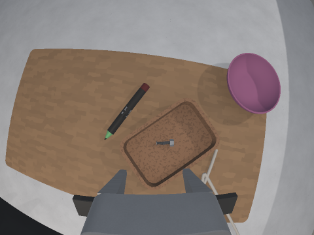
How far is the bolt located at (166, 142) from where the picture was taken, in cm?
32.8 centimeters

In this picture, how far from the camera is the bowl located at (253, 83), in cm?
34.9 centimeters

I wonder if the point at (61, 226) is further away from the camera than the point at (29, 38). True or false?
false

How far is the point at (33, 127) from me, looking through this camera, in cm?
35.0 centimeters

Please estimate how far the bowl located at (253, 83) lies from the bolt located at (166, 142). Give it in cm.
23.8 centimeters

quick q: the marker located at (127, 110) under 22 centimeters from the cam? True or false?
false

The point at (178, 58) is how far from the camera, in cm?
36.4 centimeters

